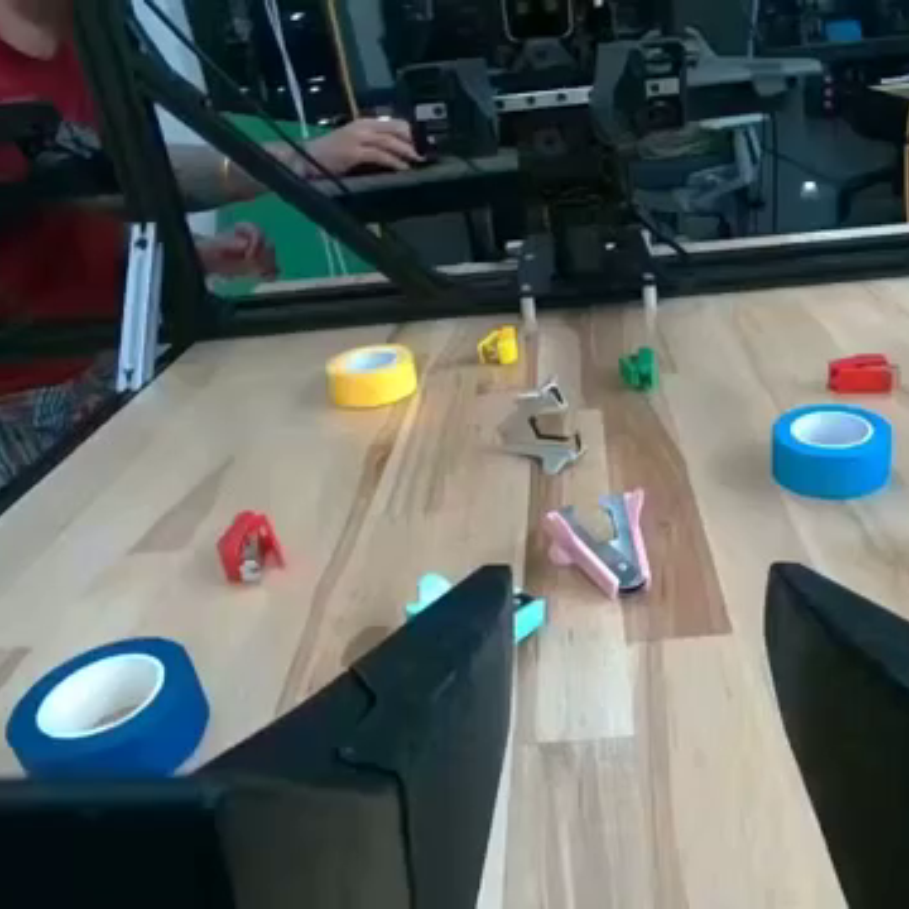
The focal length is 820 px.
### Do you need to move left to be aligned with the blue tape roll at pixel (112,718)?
Yes.

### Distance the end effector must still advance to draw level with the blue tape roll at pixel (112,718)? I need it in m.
Approximately 0.148 m.

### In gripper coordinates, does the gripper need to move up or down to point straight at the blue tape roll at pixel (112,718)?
Down.

